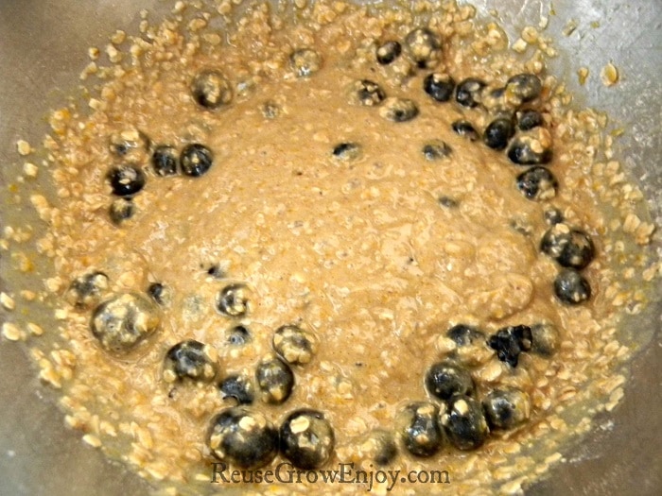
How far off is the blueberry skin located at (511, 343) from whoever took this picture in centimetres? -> 28.0 centimeters
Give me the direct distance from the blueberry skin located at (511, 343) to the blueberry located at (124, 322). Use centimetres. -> 10.0 centimeters
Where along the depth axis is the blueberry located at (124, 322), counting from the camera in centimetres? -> 27.3 centimeters
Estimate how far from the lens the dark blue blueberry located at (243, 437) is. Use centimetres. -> 25.8 centimeters
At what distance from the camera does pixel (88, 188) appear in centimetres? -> 30.0 centimeters
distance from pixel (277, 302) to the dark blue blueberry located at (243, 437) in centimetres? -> 4.1 centimeters
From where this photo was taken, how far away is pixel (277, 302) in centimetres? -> 28.3 centimeters
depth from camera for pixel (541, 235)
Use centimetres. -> 29.9 centimeters
